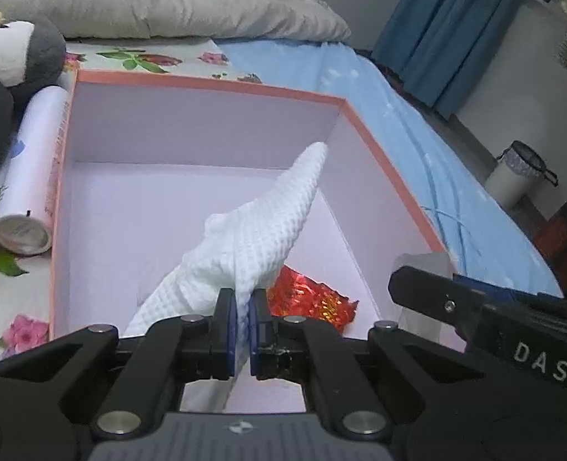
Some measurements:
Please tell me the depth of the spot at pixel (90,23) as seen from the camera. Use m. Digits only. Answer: 0.534
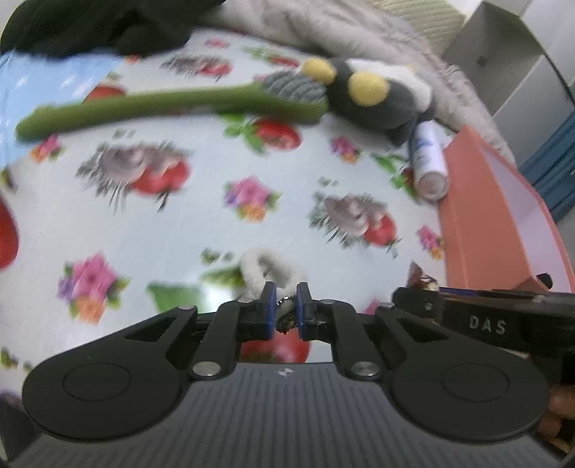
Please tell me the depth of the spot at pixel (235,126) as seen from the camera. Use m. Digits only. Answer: 0.325
